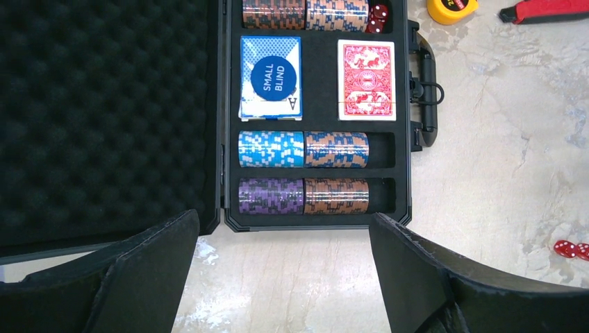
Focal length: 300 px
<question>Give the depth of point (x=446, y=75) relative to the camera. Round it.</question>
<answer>roughly 41 centimeters</answer>
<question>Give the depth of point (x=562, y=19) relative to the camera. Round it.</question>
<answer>roughly 42 centimeters</answer>
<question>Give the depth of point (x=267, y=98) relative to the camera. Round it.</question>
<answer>roughly 32 centimeters</answer>
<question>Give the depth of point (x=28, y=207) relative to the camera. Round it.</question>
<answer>roughly 21 centimeters</answer>
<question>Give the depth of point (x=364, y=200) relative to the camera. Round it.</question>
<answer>roughly 32 centimeters</answer>
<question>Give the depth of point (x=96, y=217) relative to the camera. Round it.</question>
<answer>roughly 25 centimeters</answer>
